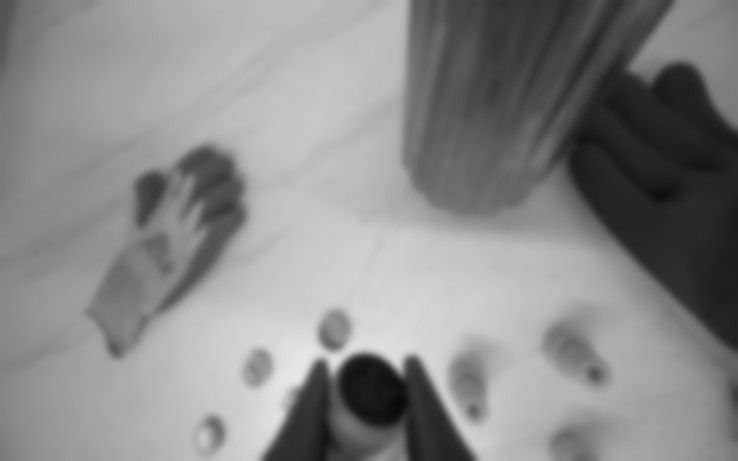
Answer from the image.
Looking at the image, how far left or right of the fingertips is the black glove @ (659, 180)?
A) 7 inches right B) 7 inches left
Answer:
A) 7 inches right
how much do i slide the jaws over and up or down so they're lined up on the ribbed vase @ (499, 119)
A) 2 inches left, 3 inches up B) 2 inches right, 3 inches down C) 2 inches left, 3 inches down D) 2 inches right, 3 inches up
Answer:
D) 2 inches right, 3 inches up
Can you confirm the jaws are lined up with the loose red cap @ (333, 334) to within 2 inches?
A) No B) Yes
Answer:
A) No
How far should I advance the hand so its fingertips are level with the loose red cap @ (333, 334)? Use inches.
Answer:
4 inches.
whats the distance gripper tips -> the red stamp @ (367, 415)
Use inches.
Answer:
1 inch.
